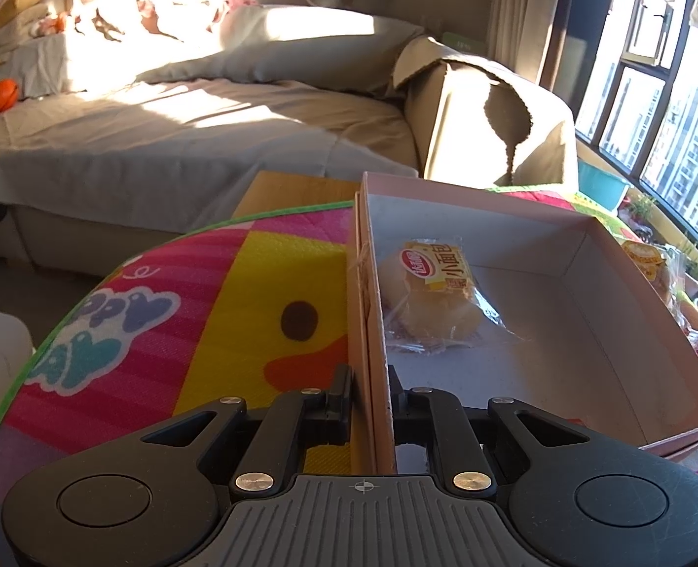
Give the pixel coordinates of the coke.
I'd need a view that shows the coke, and this one doesn't.
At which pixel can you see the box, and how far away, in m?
(608, 276), 0.21 meters
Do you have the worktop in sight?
yes
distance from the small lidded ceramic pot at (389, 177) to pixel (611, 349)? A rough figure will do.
I don't see any small lidded ceramic pot in this image.
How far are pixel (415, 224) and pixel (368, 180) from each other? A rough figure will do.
0.04 meters
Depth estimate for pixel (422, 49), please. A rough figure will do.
0.78 meters
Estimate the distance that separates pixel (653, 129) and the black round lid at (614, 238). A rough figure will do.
I'd need a view that shows the black round lid, and this one doesn't.
